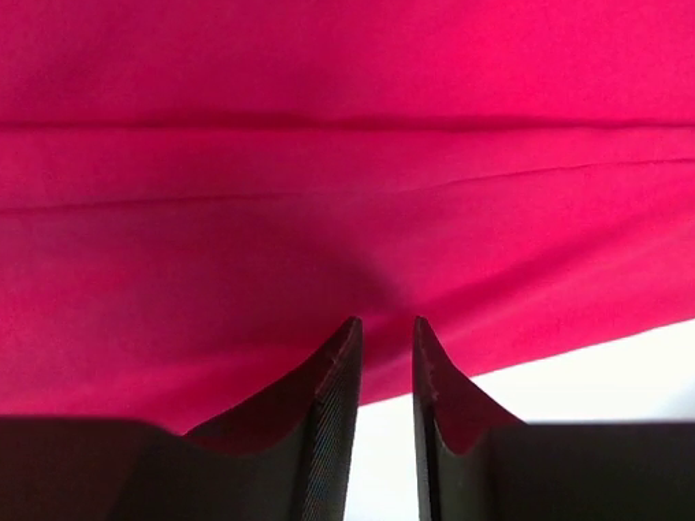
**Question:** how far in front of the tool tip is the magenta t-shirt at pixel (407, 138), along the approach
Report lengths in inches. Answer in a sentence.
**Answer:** Ignoring sideways offset, the magenta t-shirt at pixel (407, 138) is ahead of the fingertips along the tool axis by 1.0 in.

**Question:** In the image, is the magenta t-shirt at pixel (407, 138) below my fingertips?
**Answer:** No.

